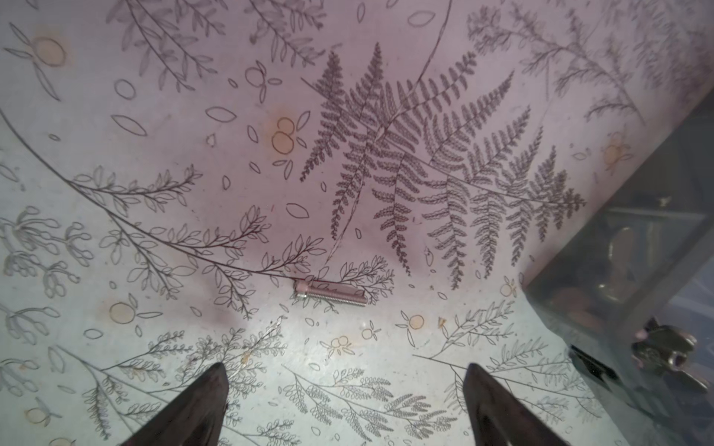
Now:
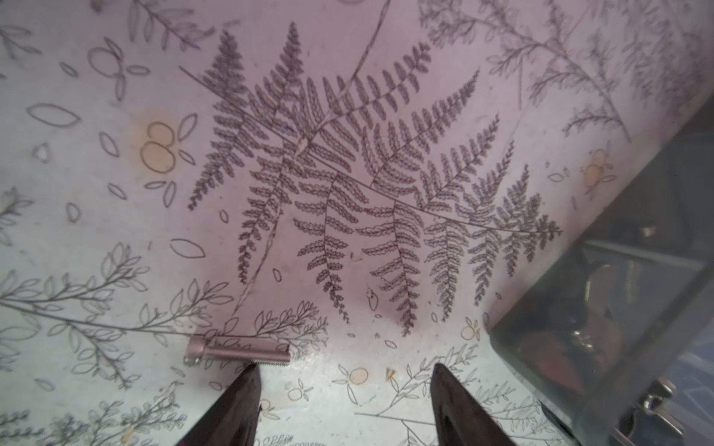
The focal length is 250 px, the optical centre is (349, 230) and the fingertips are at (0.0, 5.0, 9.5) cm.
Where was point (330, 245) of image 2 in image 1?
[398, 210]
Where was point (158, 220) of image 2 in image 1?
[279, 188]
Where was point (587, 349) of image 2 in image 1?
[612, 301]
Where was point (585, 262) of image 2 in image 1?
[607, 227]
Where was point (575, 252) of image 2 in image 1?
[598, 220]
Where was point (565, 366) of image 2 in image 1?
[593, 317]
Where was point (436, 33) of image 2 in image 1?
[480, 44]
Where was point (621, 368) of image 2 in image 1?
[639, 297]
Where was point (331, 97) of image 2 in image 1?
[402, 96]
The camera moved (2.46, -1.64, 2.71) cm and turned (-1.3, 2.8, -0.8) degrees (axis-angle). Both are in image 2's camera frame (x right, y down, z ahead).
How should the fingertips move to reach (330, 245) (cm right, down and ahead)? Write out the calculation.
Match in image 1: (398, 210)
Lens distortion: small
Corrected for the turn = (398, 210) rotated by (1.3, -2.8, 0.8) degrees = (386, 205)
Shift in x = 386 - 330 = 56 px
Pixels from centre = 386 - 349 = 37 px
Depth = (focal length * move right - pixels from centre * move ahead) / shift = (250 * 2.46 - 37 * 2.71) / 56 = (615 - 100.27) / 56 = 514.73 / 56 = 9.2 cm
Right of the camera = (x - centre x) * depth / focal length = (330 - 349) * 9.2 / 250 = -0.7 cm
Down from the camera = (y - centre y) * depth / focal length = (245 - 230) * 9.2 / 250 = 0.6 cm
From the fingertips = (right, down, depth) - fingertips = (-0.7, 0.6, 9.2) - (0.0, 5.0, 9.5) = (-0.7, -4.4, -0.3) cm
Between the fingers? no
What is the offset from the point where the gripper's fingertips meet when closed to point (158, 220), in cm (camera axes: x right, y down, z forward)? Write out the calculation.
Match in image 1: (279, 188)
Lens distortion: small
Corrected for the turn = (279, 188) rotated by (1.3, -2.8, 0.8) degrees = (266, 180)
Shift in x = 266 - 158 = 108 px
Pixels from centre = 266 - 349 = -83 px
Depth = (focal length * move right - pixels from centre * move ahead) / shift = (250 * 2.46 - (-83) * 2.71) / 108 = (615 - (-224.93)) / 108 = 839.93 / 108 = 7.8 cm
Right of the camera = (x - centre x) * depth / focal length = (158 - 349) * 7.8 / 250 = -6.0 cm
Down from the camera = (y - centre y) * depth / focal length = (220 - 230) * 7.8 / 250 = -0.3 cm
From the fingertips = (right, down, depth) - fingertips = (-6.0, -0.3, 7.8) - (0.0, 5.0, 9.5) = (-6.0, -5.3, -1.7) cm
Between the fingers? no
